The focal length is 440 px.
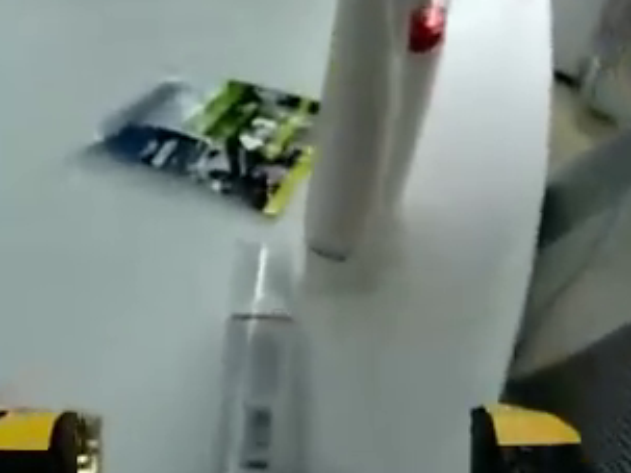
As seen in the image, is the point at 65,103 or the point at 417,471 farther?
the point at 65,103

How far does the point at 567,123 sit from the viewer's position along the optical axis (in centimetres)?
165.9

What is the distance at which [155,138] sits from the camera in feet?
0.958

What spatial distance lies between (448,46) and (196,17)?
275mm

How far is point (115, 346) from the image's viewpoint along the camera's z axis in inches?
7.82

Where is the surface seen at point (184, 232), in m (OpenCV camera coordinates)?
(-0.075, -0.002, 0.247)

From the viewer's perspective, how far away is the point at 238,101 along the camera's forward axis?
1.070 feet

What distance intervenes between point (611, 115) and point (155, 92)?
2.083m

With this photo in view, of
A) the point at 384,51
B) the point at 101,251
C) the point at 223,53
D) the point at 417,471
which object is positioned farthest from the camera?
the point at 223,53

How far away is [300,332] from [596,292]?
188 mm

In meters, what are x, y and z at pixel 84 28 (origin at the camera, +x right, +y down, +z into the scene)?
(-0.257, -0.240, 0.413)

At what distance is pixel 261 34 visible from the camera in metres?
0.407

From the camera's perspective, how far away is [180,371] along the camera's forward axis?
195 millimetres

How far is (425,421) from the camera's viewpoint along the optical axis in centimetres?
19.1

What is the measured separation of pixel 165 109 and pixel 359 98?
224 millimetres

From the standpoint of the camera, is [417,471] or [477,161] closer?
[417,471]

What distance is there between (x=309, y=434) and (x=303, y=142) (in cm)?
19.3

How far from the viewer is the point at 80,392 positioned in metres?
0.181

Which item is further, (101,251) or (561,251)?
(561,251)

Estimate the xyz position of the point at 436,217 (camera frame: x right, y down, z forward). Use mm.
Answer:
(76, -11, 271)

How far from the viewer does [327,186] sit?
0.173 meters

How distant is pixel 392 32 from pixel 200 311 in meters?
0.159

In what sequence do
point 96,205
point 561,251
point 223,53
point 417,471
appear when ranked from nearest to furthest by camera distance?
point 417,471 < point 96,205 < point 561,251 < point 223,53
